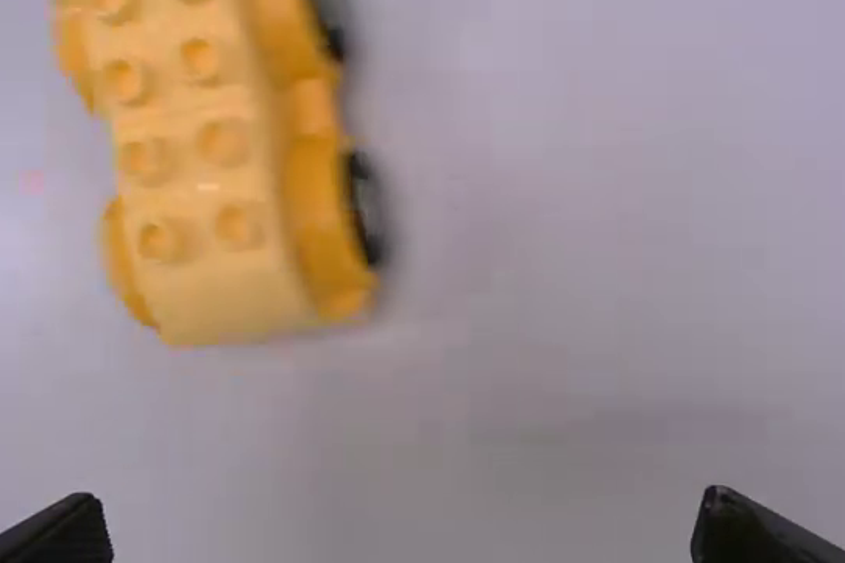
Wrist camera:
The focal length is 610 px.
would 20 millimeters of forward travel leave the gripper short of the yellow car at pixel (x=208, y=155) Yep.
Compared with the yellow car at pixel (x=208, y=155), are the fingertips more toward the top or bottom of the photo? The fingertips are closer to the bottom edge than the yellow car at pixel (x=208, y=155).
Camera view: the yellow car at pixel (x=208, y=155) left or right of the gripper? My answer: left.
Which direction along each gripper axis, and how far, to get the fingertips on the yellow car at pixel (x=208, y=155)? The gripper should go 37 millimeters left, 47 millimeters up and 47 millimeters forward.
